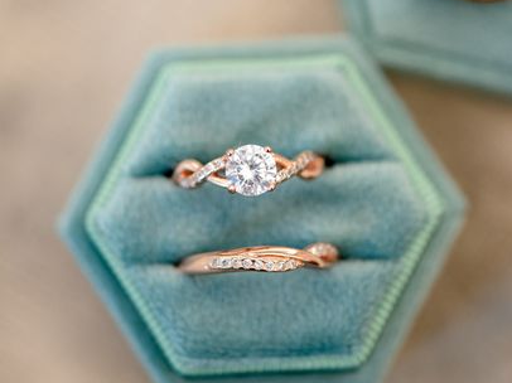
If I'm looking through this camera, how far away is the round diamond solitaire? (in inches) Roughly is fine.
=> 7 inches
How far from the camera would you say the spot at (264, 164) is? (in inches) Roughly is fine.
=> 7 inches
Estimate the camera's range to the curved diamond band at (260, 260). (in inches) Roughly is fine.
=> 7 inches
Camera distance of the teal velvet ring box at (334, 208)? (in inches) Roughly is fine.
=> 7 inches
